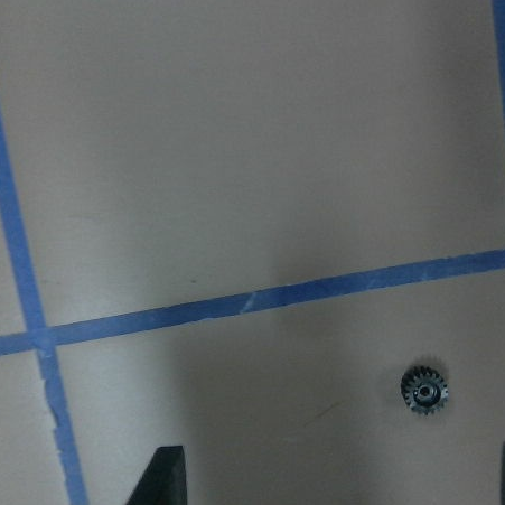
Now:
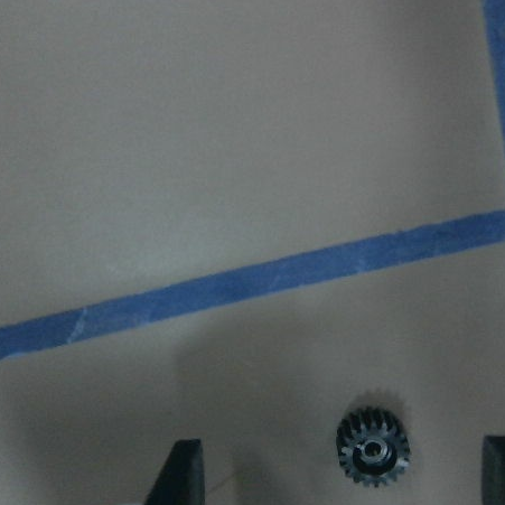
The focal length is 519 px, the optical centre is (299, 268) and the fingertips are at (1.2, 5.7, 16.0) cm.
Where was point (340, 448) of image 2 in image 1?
[405, 388]
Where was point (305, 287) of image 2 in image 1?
[389, 287]
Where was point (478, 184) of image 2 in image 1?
[497, 232]
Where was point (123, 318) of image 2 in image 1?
[277, 300]
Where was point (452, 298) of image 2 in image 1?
[479, 300]
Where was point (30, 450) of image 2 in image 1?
[209, 381]
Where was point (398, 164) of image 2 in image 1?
[449, 217]
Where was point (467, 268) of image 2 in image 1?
[488, 282]
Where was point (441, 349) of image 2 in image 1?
[470, 332]
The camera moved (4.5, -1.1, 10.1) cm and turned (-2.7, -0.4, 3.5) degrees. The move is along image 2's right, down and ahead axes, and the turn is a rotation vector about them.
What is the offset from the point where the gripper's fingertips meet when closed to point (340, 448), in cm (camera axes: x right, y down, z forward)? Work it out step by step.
Same point in image 1: (405, 388)
Lens distortion: small
Without the rotation = (405, 388) rotated by (2.7, 0.4, -3.5) degrees = (414, 356)
Shift in y = 356 - 448 = -92 px
Pixels from centre = 356 - 268 = 88 px
Depth = (focal length × move down - pixels from centre × move ahead) / shift = (519 × (-1.1) - 88 × 10.1) / (-92) = (-570.9 - 888.8) / (-92) = -1459.7 / (-92) = 15.9 cm
Right of the camera = (x - centre x) × depth / focal length = (340 - 299) × 15.9 / 519 = 1.3 cm
Down from the camera = (y - centre y) × depth / focal length = (448 - 268) × 15.9 / 519 = 5.5 cm
From the fingertips = (right, down, depth) - fingertips = (1.3, 5.5, 15.9) - (1.2, 5.7, 16.0) = (0.1, -0.2, -0.1) cm
Is that point where the fingertips would close? yes
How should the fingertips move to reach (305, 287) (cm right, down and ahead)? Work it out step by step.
Same point in image 1: (389, 287)
Lens distortion: small
Without the rotation = (389, 287) rotated by (2.7, 0.4, -3.5) degrees = (393, 257)
Shift in x = 393 - 305 = 88 px
Pixels from centre = 393 - 299 = 94 px
Depth = (focal length × move right - pixels from centre × move ahead) / shift = (519 × 4.5 - 94 × 10.1) / 88 = (2335.5 - 949.4) / 88 = 1386.1 / 88 = 15.8 cm
Right of the camera = (x - centre x) × depth / focal length = (305 - 299) × 15.8 / 519 = 0.2 cm
Down from the camera = (y - centre y) × depth / focal length = (287 - 268) × 15.8 / 519 = 0.6 cm
From the fingertips = (right, down, depth) - fingertips = (0.2, 0.6, 15.8) - (1.2, 5.7, 16.0) = (-1.0, -5.1, -0.2) cm
Is that point where the fingertips would close? no
